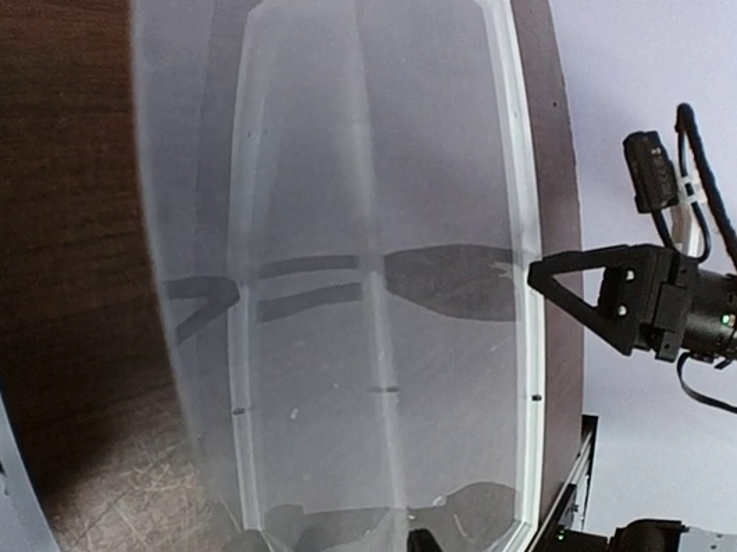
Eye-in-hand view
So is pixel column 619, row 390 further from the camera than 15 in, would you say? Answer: yes
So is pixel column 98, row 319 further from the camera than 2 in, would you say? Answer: yes
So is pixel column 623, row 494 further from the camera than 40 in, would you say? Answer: no
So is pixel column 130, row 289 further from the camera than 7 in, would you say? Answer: no
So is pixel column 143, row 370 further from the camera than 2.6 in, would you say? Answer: yes
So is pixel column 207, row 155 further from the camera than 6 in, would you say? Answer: no
